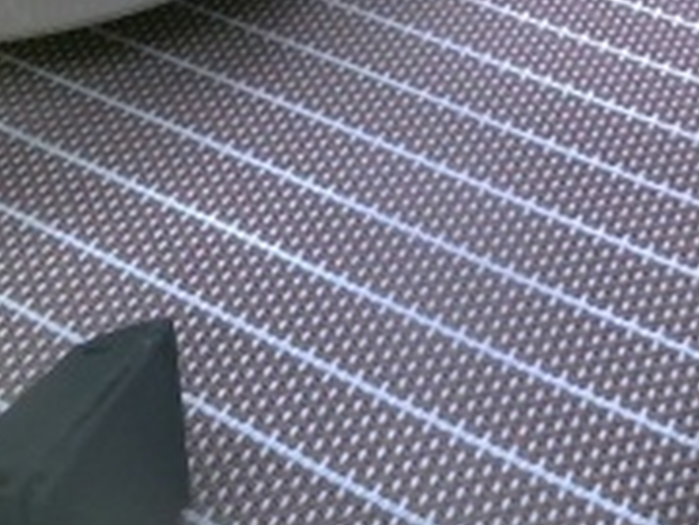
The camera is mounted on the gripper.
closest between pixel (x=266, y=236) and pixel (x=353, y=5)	pixel (x=266, y=236)
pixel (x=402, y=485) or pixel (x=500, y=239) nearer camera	pixel (x=402, y=485)
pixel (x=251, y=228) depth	0.126m
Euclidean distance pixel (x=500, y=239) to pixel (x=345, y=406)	0.035m
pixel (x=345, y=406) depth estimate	0.109m
